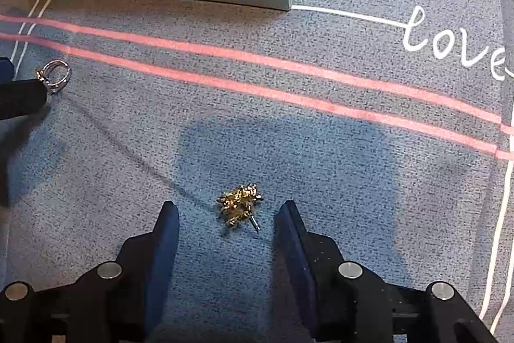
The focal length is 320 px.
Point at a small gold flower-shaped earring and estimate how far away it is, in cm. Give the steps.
Pixel: (240, 202)
Endpoints: (237, 227), (241, 185)
Size in the image = √((241 − 237)² + (227 − 185)²) = 42 px
True size ≈ 1.7 cm
Depth = focal length × true size ÷ size in the image = 320 × 1.7 ÷ 42 = 13.0 cm
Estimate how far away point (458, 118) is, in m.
0.116
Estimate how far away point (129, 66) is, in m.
0.156
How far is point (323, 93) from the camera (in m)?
0.131
